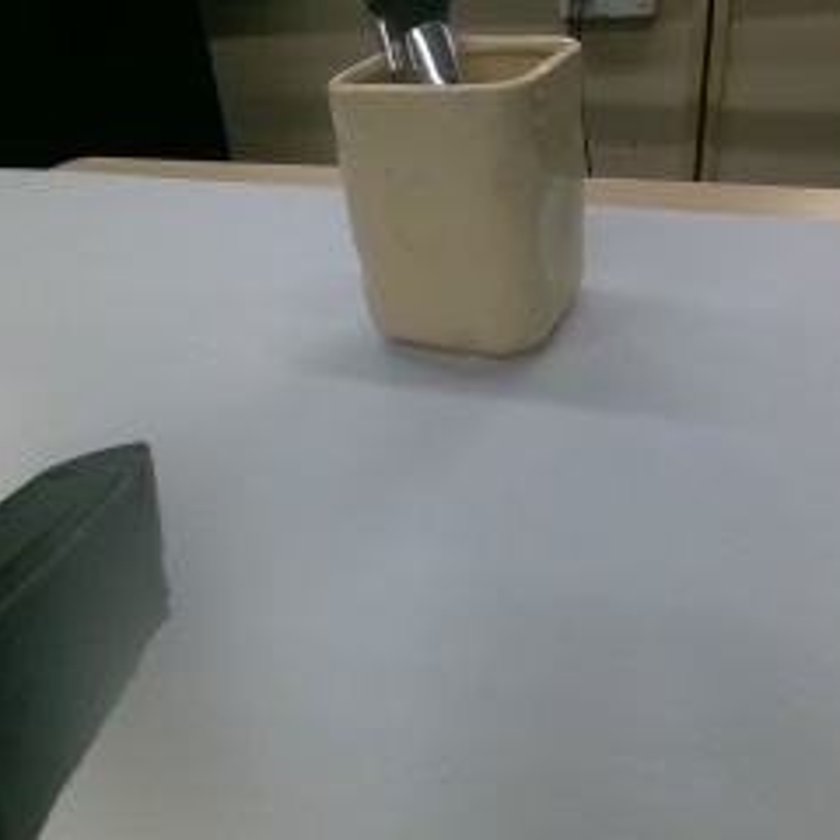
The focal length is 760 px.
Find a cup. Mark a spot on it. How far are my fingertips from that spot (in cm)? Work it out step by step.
Where the fingertips would meet: pixel (513, 462), depth ~ 11.2 cm
Cup: pixel (463, 152), depth ~ 26.2 cm
Forward = object depth - fingertip depth = 26.2 - 11.2 = 15.0 cm
Right of the fingertips ~ -0.5 cm
Down from the fingertips ~ -9.8 cm
Distance = sqrt(forward**2 + right**2 + down**2) = sqrt(15.0**2 + (-0.5)**2 + (-9.8)**2) = 17.9 cm
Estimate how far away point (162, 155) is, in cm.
131.3
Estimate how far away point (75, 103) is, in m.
1.132
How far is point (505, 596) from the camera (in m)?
0.216
